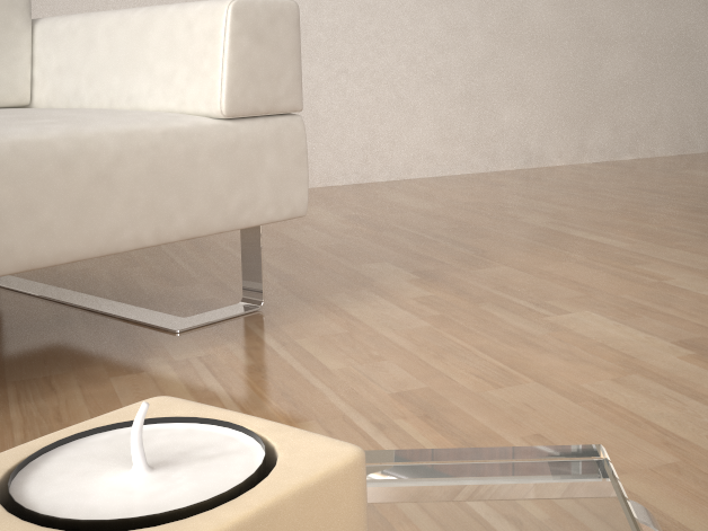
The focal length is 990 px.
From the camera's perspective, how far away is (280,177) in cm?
172

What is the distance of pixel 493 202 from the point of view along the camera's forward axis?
312 cm

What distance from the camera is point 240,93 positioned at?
1635mm

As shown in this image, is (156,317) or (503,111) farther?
(503,111)

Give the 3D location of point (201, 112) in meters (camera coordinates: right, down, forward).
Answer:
(-0.26, -0.26, 1.65)

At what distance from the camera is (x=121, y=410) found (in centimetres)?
24

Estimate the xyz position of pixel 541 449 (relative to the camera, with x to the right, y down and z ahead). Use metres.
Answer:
(0.10, 0.10, 0.57)

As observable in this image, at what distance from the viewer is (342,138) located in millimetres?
3656

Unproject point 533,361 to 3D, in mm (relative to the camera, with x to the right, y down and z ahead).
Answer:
(273, 142, 1541)

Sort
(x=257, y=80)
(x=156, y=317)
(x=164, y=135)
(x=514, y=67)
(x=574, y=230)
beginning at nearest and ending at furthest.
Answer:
(x=164, y=135) → (x=257, y=80) → (x=156, y=317) → (x=574, y=230) → (x=514, y=67)

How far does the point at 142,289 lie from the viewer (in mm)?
2142

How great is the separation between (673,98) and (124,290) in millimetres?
2856

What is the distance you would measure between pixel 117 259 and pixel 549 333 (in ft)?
3.94

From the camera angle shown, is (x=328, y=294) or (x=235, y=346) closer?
(x=235, y=346)

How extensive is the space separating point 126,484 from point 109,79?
171 cm

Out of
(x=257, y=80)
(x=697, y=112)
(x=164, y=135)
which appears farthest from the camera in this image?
(x=697, y=112)

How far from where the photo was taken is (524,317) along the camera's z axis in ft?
5.85

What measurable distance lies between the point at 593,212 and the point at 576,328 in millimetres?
1215

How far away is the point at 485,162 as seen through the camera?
3888 millimetres

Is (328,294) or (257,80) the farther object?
(328,294)

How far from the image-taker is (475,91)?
3818mm

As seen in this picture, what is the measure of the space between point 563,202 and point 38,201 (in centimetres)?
198

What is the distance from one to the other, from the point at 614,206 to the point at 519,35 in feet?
3.89
